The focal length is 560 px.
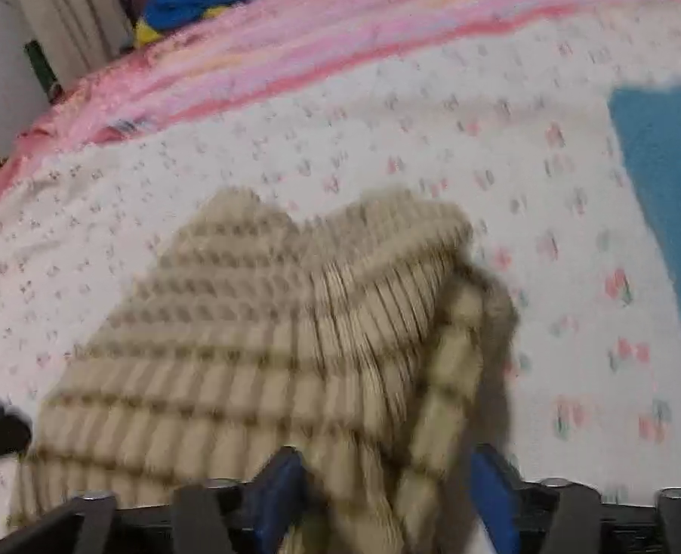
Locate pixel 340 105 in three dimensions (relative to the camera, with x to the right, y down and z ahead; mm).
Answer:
(-1, -156, 497)

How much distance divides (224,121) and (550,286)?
43.5cm

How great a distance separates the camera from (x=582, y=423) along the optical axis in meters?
0.19

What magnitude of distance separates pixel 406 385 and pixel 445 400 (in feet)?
0.05

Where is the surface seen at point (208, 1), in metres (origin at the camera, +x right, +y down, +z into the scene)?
(-0.459, -0.936, 1.722)

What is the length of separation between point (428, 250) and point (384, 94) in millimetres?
307

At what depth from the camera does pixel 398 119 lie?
436mm

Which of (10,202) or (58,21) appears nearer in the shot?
(10,202)

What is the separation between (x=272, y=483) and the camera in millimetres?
107

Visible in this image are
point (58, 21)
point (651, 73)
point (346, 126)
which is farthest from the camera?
point (58, 21)

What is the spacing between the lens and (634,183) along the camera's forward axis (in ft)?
0.85

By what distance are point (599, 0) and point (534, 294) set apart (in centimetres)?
43.1

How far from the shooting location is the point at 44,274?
1.553 ft

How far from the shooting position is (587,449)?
0.598 ft

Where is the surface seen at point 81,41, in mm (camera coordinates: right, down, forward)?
(-1100, -1000, 2047)

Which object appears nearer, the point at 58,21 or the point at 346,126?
the point at 346,126

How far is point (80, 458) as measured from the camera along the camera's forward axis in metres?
0.19

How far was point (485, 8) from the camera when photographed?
577 millimetres

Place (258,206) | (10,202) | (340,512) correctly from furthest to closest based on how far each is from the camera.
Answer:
(10,202), (258,206), (340,512)

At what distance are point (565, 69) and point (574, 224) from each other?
0.668ft

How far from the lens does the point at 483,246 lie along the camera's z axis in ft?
0.96

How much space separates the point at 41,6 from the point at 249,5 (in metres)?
1.48

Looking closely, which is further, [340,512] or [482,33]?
[482,33]
